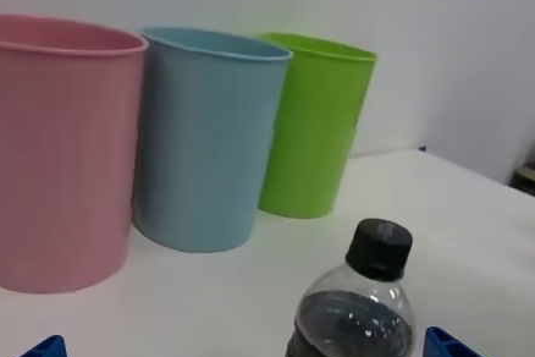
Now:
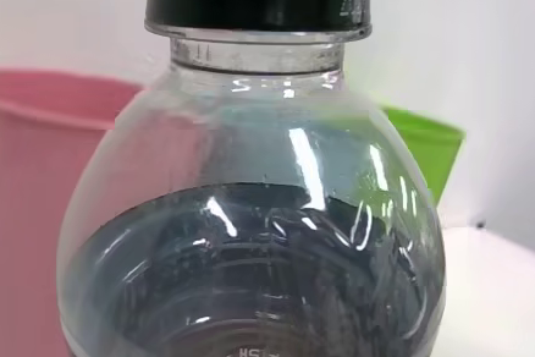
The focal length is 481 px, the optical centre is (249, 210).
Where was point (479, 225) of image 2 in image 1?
[421, 149]
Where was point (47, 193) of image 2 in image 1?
[18, 107]
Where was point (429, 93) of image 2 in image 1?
[359, 25]
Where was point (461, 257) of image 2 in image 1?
[397, 174]
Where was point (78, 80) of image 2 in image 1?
[37, 23]
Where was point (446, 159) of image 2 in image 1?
[359, 79]
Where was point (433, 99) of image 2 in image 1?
[363, 31]
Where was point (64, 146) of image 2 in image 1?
[27, 69]
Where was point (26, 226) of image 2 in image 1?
[5, 134]
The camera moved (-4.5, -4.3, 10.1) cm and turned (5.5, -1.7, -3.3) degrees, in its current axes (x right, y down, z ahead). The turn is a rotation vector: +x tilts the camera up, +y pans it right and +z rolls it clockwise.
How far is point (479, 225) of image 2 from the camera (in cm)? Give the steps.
Same point in image 1: (421, 149)
Lens distortion: small
Corrected for the turn = (421, 149) rotated by (-5.5, 1.7, 3.3) degrees = (438, 205)
Parallax in x = 438 − 479 = -41 px
Pixels from centre = 438 − 249 = 189 px
Depth = (focal length × move right − pixels from centre × move ahead) ÷ parallax = (481 × (-4.5) − 189 × 10.1) ÷ (-41) = (-2164.5 − 1908.9) ÷ (-41) = -4073.4 ÷ (-41) = 99.4 cm
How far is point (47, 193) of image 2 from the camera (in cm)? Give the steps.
Same point in image 1: (18, 107)
Lens distortion: small
Corrected for the turn = (18, 107) rotated by (-5.5, 1.7, 3.3) degrees = (44, 143)
Parallax in y = 143 − 193 = -50 px
Pixels from centre = 143 − 210 = -67 px
Depth = (focal length × move down − pixels from centre × move ahead) ÷ parallax = (481 × (-4.3) − (-67) × 10.1) ÷ (-50) = (-2068.3 − (-676.7)) ÷ (-50) = -1391.6 ÷ (-50) = 27.8 cm
